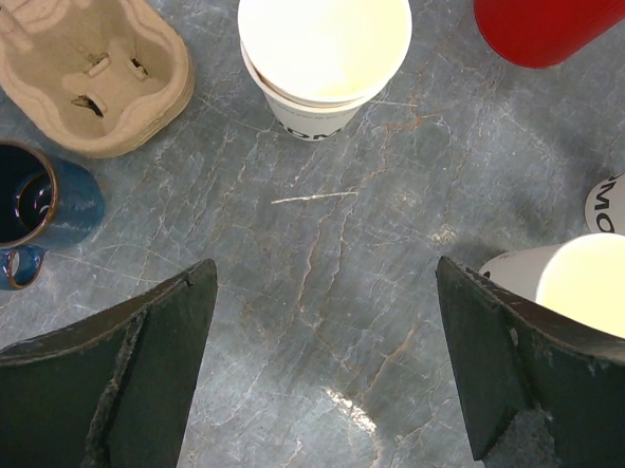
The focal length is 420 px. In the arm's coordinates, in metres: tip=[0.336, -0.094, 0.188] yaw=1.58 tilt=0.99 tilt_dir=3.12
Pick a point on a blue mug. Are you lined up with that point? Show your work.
Blue mug: at (62, 217)
Where the gripper would land if lowered vertically: (316, 264)
Gap right in the picture: about -0.154 m
Gap up in the picture: about 0.029 m
Picture right, in the arm's axes = (cos(yaw), sin(yaw)) = (cos(1.58), sin(1.58)) = (-0.009, 1.000)
Picture up, in the arm's axes = (-sin(yaw), cos(yaw)) = (-1.000, -0.009)
Move = gap right * picture right + gap up * picture up = -0.154 * (-0.009, 1.000) + 0.029 * (-1.000, -0.009) = (-0.028, -0.154) m
Goal = tip + move = (0.336, -0.094) + (-0.028, -0.154) = (0.308, -0.248) m
Distance to move = sqrt((-0.028)^2 + (-0.154)^2) = 0.157 m
Lined up (within 0.02 m)? 0.157 >= 0.02, so no
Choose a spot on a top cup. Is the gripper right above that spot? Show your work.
Top cup: at (326, 24)
Where the gripper would land if lowered vertically: (316, 264)
Gap right in the picture: about 0.003 m
Gap up in the picture: about 0.128 m
Picture right, in the arm's axes = (cos(yaw), sin(yaw)) = (cos(1.58), sin(1.58)) = (-0.009, 1.000)
Picture up, in the arm's axes = (-sin(yaw), cos(yaw)) = (-1.000, -0.009)
Move = gap right * picture right + gap up * picture up = 0.003 * (-0.009, 1.000) + 0.128 * (-1.000, -0.009) = (-0.128, 0.002) m
Goal = tip + move = (0.336, -0.094) + (-0.128, 0.002) = (0.208, -0.092) m
Distance to move = sqrt((-0.128)^2 + 0.002^2) = 0.128 m
Lined up (within 0.02 m)? 0.128 >= 0.02, so no
